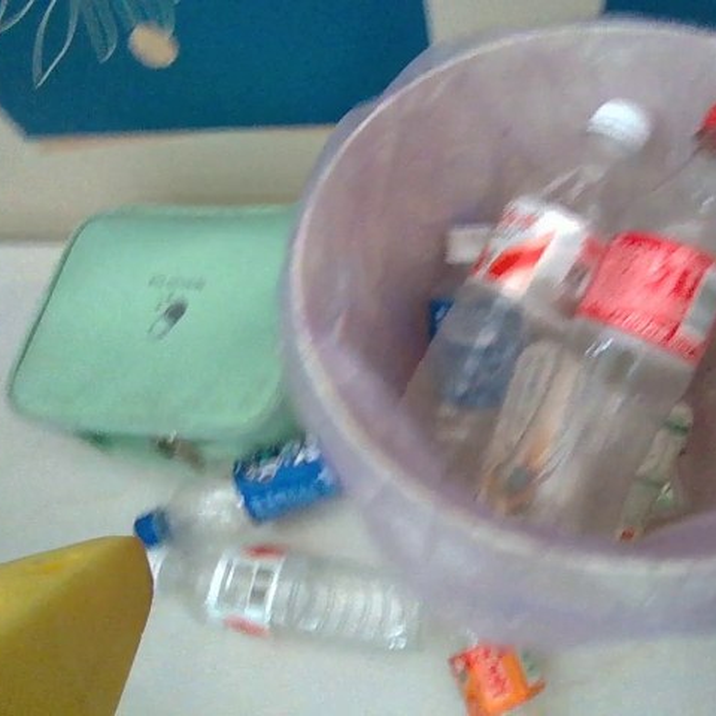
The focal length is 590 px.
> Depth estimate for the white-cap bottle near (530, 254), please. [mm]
300 mm, roughly.
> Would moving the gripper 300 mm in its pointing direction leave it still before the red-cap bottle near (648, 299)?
no
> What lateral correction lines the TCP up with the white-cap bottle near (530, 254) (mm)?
49 mm right.
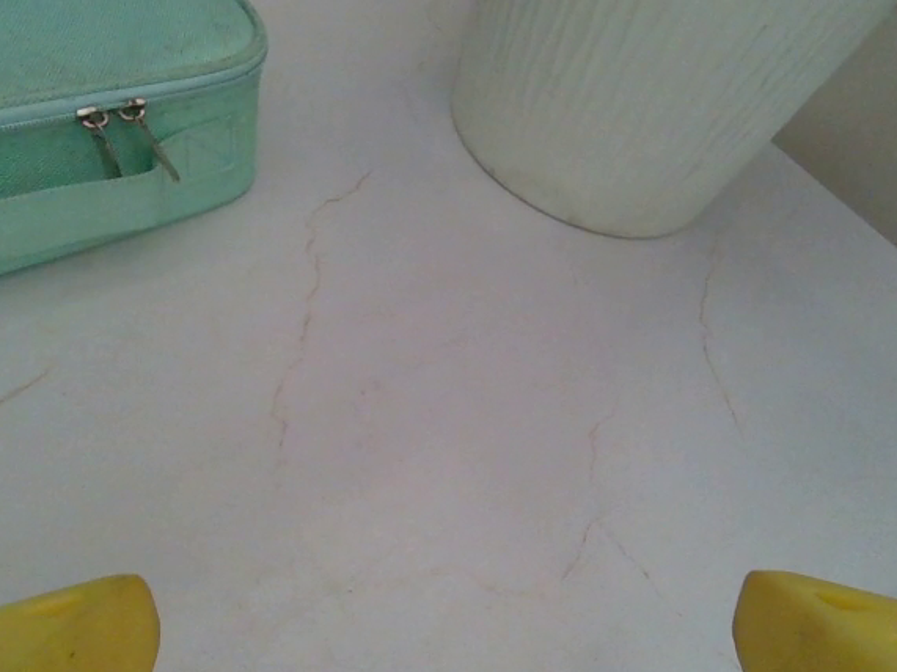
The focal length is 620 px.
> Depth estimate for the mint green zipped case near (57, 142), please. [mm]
252 mm, roughly.
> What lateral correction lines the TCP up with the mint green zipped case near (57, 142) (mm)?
159 mm left.
